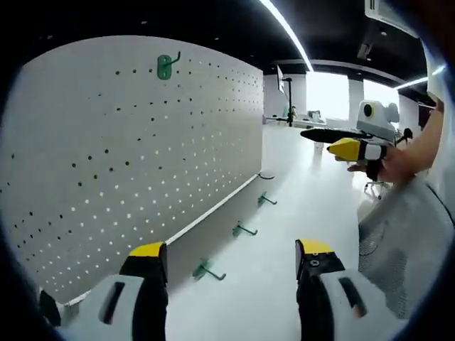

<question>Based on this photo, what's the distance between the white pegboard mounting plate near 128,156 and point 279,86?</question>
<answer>around 2030 mm</answer>
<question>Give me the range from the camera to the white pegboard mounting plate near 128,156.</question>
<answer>around 173 mm</answer>
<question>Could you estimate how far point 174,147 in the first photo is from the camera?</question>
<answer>around 236 mm</answer>
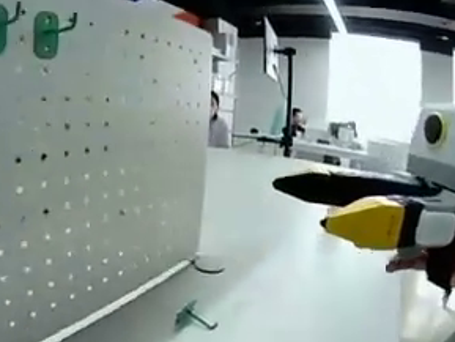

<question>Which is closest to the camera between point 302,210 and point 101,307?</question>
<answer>point 101,307</answer>
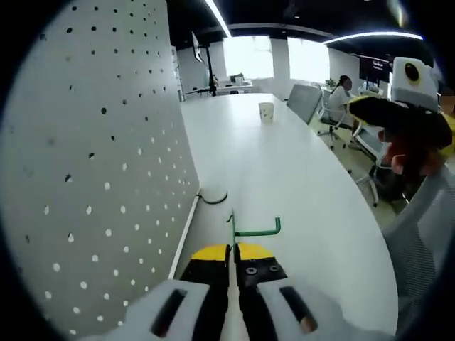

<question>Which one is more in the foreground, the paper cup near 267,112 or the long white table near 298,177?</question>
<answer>the long white table</answer>
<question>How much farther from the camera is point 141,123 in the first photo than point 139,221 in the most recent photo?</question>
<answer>54 mm</answer>
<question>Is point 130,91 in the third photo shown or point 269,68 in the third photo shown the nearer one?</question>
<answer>point 130,91 in the third photo shown</answer>
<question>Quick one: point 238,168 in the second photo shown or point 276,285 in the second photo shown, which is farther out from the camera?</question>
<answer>point 238,168 in the second photo shown</answer>
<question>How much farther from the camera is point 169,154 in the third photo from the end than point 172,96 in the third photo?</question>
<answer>49 mm</answer>
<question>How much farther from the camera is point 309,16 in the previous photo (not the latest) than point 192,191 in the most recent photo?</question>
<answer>4663 mm</answer>
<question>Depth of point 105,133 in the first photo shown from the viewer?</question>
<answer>around 137 mm</answer>
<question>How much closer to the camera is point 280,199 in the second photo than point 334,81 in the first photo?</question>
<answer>2493 mm</answer>
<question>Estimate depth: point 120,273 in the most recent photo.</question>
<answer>around 80 mm</answer>
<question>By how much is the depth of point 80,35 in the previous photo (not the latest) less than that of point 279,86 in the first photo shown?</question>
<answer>1389 mm</answer>
